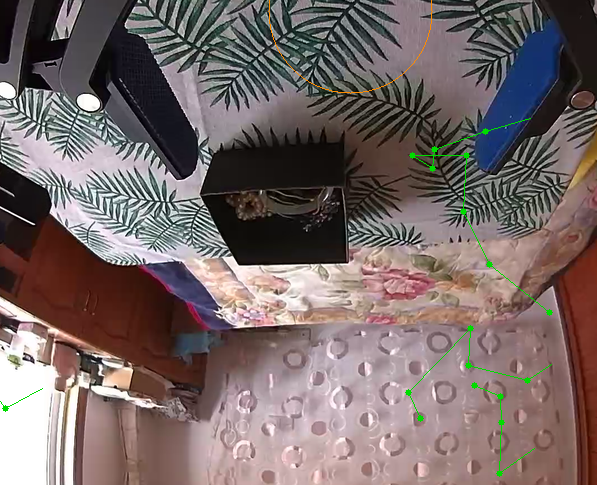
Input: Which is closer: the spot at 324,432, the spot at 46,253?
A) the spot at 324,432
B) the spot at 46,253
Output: B
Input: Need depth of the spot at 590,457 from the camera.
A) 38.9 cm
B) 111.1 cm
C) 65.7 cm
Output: C
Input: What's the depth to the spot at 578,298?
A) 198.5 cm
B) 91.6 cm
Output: B
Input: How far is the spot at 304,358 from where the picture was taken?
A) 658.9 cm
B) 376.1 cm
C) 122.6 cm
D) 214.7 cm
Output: D
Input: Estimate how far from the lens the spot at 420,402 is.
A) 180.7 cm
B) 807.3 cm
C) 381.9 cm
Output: A
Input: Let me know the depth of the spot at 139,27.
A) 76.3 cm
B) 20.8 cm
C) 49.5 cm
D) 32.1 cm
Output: B
